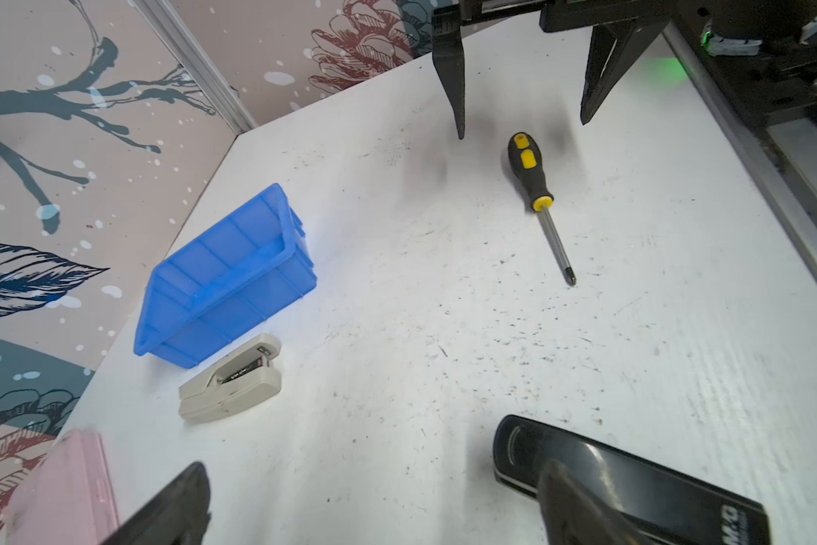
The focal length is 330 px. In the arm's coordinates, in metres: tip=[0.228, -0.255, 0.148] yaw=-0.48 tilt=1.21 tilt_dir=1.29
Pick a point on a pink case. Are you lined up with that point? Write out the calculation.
Pink case: pixel (62, 507)
Where the gripper would land, going straight down: (477, 530)
Error right in the picture ≈ -0.364 m
Error up in the picture ≈ 0.032 m
Picture right, in the arm's axes = (cos(yaw), sin(yaw)) = (cos(-0.48), sin(-0.48)) = (0.887, -0.462)
Picture up, in the arm's axes = (-sin(yaw), cos(yaw)) = (0.462, 0.887)
Move = error right * picture right + error up * picture up = -0.364 * (0.887, -0.462) + 0.032 * (0.462, 0.887) = (-0.308, 0.197) m
New position = tip + move = (0.228, -0.255) + (-0.308, 0.197) = (-0.080, -0.058) m
Length of the move = sqrt((-0.308)^2 + 0.197^2) = 0.366 m
Lined up (within 0.02 m)? 0.366 >= 0.02, so no
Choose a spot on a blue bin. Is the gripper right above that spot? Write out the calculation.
Blue bin: pixel (216, 306)
Where the gripper would land, going straight down: (477, 530)
Error right in the picture ≈ -0.205 m
Error up in the picture ≈ 0.177 m
Picture right, in the arm's axes = (cos(yaw), sin(yaw)) = (cos(-0.48), sin(-0.48)) = (0.887, -0.462)
Picture up, in the arm's axes = (-sin(yaw), cos(yaw)) = (0.462, 0.887)
Move = error right * picture right + error up * picture up = -0.205 * (0.887, -0.462) + 0.177 * (0.462, 0.887) = (-0.100, 0.252) m
New position = tip + move = (0.228, -0.255) + (-0.100, 0.252) = (0.128, -0.003) m
Length of the move = sqrt((-0.100)^2 + 0.252^2) = 0.271 m
Lined up (within 0.02 m)? 0.271 >= 0.02, so no
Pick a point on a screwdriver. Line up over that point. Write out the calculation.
Screwdriver: pixel (526, 160)
Where the gripper would land, going straight down: (477, 530)
Error right in the picture ≈ 0.102 m
Error up in the picture ≈ 0.246 m
Picture right, in the arm's axes = (cos(yaw), sin(yaw)) = (cos(-0.48), sin(-0.48)) = (0.887, -0.462)
Picture up, in the arm's axes = (-sin(yaw), cos(yaw)) = (0.462, 0.887)
Move = error right * picture right + error up * picture up = 0.102 * (0.887, -0.462) + 0.246 * (0.462, 0.887) = (0.204, 0.171) m
New position = tip + move = (0.228, -0.255) + (0.204, 0.171) = (0.432, -0.084) m
Length of the move = sqrt(0.204^2 + 0.171^2) = 0.266 m
Lined up already (within 0.02 m)? 0.266 >= 0.02, so no
